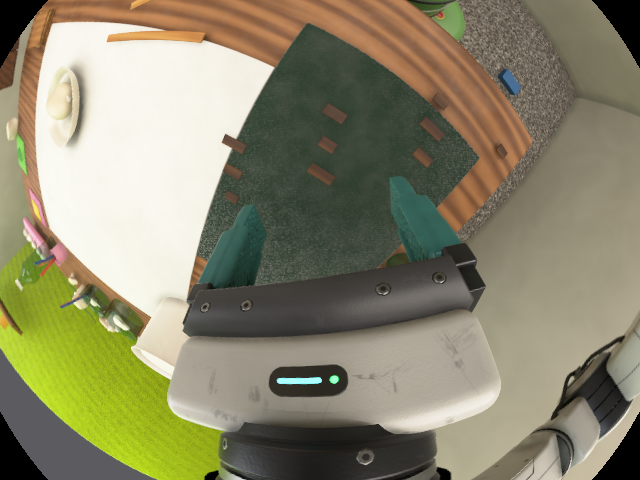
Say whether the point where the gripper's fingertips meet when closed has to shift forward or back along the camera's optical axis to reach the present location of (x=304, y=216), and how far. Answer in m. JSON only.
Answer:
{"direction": "forward", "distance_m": 0.283}

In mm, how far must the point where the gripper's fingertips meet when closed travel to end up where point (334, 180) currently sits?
252

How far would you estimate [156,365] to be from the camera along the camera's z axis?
0.584 meters

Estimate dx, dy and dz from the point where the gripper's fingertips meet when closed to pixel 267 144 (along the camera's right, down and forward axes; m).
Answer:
(-0.096, -0.146, 0.204)

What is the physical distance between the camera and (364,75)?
277 millimetres

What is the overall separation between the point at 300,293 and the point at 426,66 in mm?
409

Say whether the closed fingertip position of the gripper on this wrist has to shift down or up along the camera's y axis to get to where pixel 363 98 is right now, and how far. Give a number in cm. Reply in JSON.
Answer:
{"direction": "up", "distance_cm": 20.7}

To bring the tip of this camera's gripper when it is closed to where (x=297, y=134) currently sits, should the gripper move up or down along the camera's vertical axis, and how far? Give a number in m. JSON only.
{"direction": "up", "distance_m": 0.157}

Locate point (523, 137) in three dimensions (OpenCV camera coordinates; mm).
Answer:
(436, -220, 286)

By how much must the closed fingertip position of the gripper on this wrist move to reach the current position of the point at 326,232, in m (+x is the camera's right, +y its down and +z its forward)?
(0.011, 0.008, 0.300)

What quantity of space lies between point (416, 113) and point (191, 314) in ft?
1.305

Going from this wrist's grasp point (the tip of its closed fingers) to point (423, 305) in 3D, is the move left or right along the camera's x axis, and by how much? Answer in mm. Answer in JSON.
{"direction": "right", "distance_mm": 26}

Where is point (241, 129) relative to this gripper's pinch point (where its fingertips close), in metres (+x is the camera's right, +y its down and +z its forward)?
(-0.144, -0.176, 0.190)

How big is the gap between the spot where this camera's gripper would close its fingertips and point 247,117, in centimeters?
29.2

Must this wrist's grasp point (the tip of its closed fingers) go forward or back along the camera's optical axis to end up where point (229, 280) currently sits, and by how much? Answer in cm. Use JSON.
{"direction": "back", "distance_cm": 5.4}

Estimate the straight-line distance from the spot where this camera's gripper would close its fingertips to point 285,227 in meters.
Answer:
0.310

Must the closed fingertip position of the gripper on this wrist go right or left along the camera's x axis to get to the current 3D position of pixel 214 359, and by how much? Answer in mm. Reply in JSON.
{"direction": "left", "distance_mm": 33}

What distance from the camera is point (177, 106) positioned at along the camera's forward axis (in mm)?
309

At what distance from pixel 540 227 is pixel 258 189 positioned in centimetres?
136.9

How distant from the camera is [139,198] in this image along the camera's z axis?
430 mm
